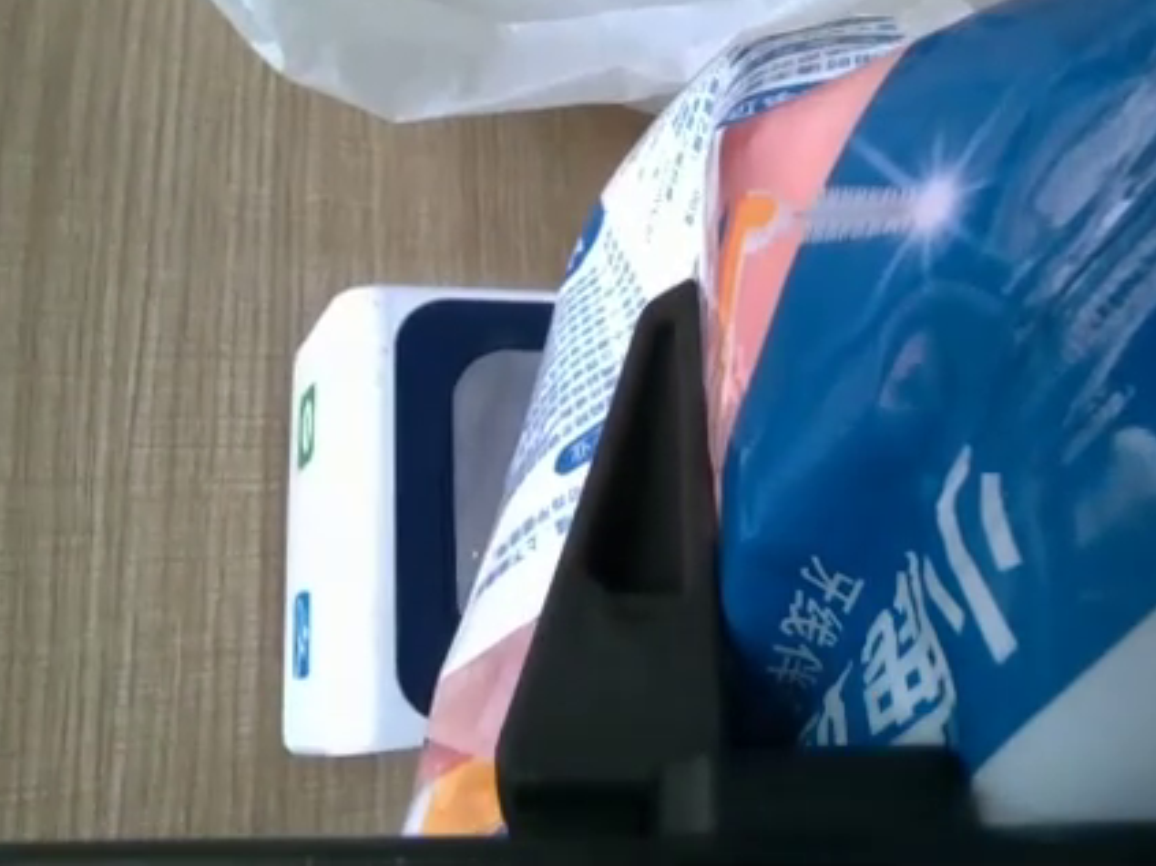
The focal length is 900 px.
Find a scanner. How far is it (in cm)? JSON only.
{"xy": [383, 539], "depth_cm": 17.1}
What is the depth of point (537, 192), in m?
0.279
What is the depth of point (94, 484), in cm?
20.1
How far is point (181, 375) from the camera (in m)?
0.216
